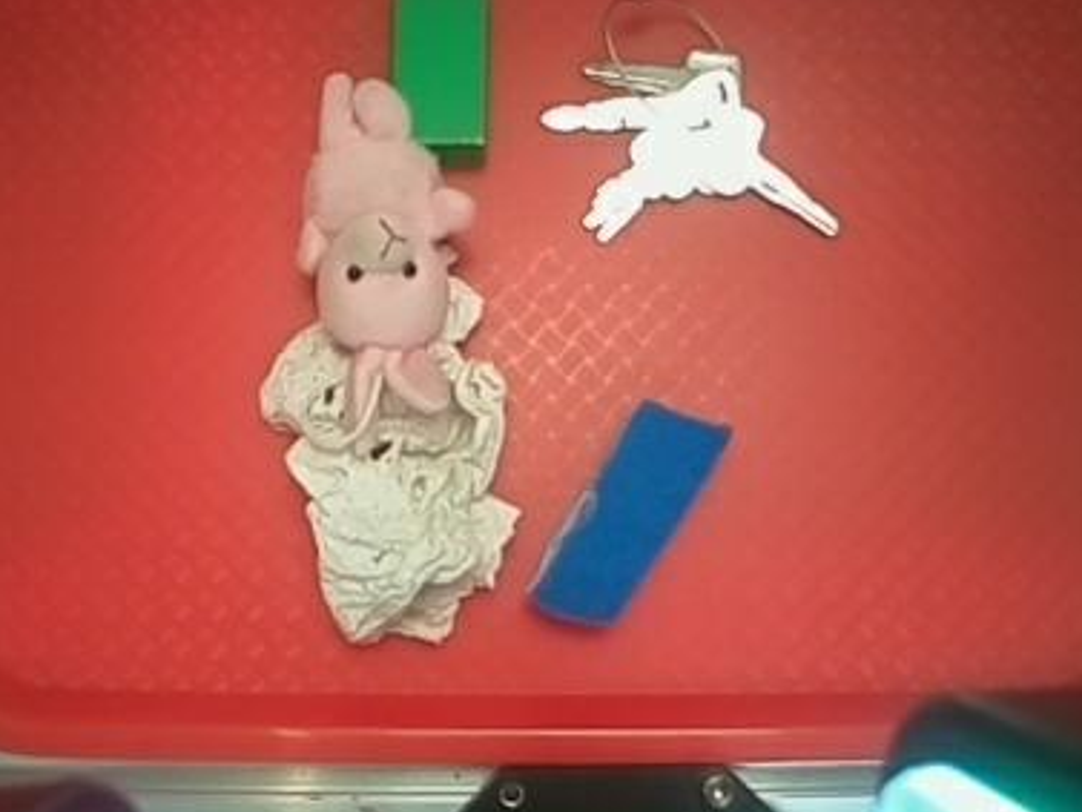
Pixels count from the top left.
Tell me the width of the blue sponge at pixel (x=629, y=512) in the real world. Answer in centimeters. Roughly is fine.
3cm

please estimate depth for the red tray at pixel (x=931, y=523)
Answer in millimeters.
304mm

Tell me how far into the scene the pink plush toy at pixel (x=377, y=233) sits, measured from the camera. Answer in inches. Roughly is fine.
11in

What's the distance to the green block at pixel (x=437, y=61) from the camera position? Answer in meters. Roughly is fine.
0.30m

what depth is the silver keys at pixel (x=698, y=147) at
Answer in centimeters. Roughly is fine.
31cm

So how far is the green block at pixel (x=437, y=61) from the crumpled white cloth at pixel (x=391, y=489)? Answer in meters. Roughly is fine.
0.14m

